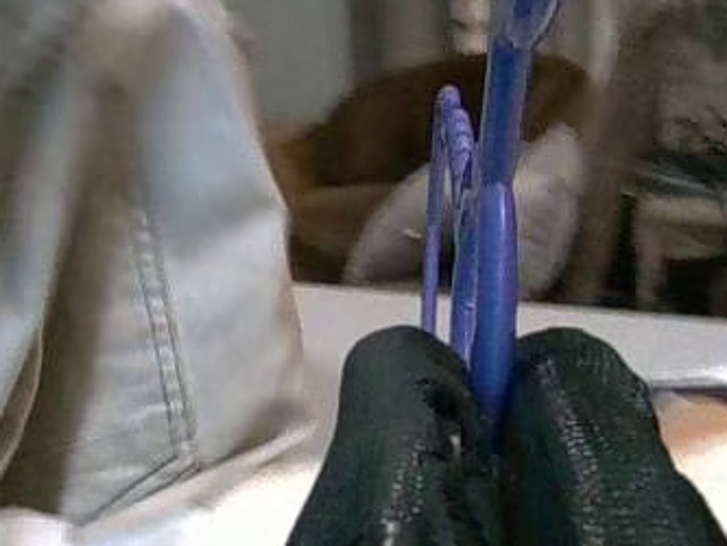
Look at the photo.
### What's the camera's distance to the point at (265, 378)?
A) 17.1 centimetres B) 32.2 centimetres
B) 32.2 centimetres

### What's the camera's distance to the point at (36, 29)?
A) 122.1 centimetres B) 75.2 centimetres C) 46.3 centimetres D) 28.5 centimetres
D) 28.5 centimetres

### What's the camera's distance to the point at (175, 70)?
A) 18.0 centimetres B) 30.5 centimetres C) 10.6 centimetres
B) 30.5 centimetres

